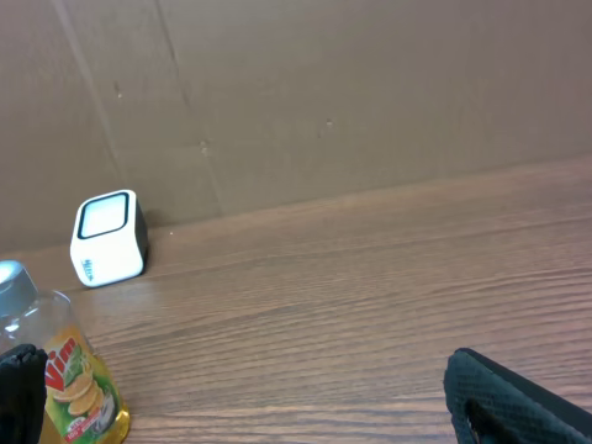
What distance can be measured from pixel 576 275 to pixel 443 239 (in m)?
0.124

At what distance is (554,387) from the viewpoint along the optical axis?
28.2 cm

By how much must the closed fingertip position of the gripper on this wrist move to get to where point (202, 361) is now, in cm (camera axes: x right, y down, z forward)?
(-7.5, 9.3, 26.4)

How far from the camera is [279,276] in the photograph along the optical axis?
1.507 feet

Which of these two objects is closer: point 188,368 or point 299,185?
point 188,368

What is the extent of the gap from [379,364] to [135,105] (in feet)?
1.600

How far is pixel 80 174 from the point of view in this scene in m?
0.627

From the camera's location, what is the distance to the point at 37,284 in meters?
0.560

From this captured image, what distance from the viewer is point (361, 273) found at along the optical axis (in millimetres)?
438

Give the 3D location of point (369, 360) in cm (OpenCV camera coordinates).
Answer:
(5.8, 11.1, 32.9)

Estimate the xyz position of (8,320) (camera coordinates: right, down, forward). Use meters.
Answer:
(-0.180, 0.062, 0.232)

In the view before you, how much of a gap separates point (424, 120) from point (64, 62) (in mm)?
523

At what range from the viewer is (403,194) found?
58.9 cm

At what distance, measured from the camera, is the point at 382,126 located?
580 mm

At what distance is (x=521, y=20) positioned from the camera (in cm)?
51.8

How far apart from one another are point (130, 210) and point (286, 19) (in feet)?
1.090

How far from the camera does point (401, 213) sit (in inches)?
21.12

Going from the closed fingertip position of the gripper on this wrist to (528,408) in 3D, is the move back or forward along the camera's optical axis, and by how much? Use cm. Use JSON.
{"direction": "back", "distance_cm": 2.2}

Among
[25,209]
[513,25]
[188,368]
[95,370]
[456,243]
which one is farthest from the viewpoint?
[25,209]

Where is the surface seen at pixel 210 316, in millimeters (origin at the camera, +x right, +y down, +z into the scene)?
(-91, 100, 418)

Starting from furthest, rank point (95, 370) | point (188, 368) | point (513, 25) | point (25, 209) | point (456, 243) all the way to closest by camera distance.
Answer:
1. point (25, 209)
2. point (513, 25)
3. point (456, 243)
4. point (188, 368)
5. point (95, 370)

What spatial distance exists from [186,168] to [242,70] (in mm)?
172

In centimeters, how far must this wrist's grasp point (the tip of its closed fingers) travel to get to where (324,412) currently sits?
22.7

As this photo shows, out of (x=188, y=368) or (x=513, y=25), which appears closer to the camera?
(x=188, y=368)

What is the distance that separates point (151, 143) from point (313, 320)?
1.276 ft

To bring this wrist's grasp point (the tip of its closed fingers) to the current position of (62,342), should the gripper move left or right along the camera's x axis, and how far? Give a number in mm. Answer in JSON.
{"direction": "left", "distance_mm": 146}
